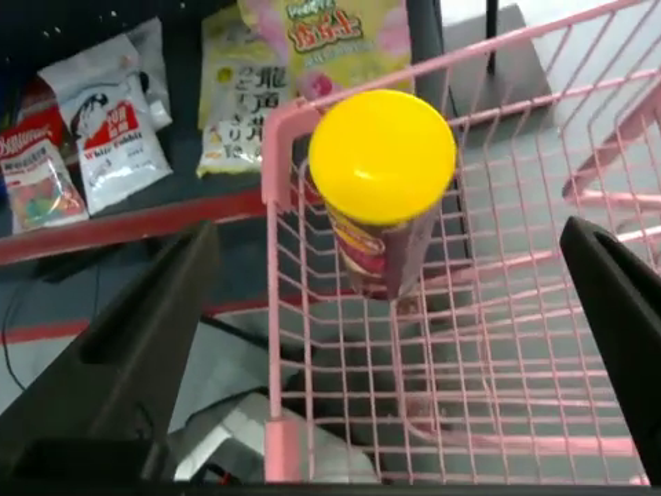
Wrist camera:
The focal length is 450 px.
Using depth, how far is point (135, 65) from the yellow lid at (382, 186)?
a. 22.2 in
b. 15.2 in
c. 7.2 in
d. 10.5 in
a. 22.2 in
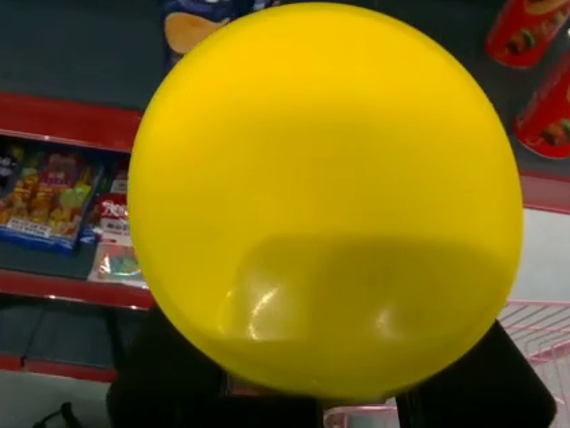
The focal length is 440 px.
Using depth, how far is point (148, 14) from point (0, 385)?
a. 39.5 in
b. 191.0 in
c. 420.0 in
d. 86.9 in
a. 39.5 in
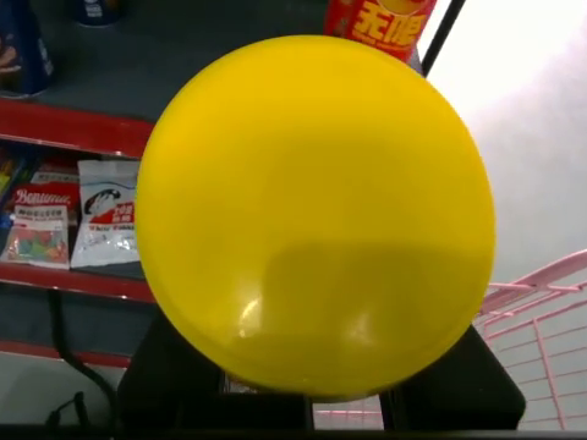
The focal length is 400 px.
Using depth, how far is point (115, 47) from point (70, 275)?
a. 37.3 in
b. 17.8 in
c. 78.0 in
b. 17.8 in
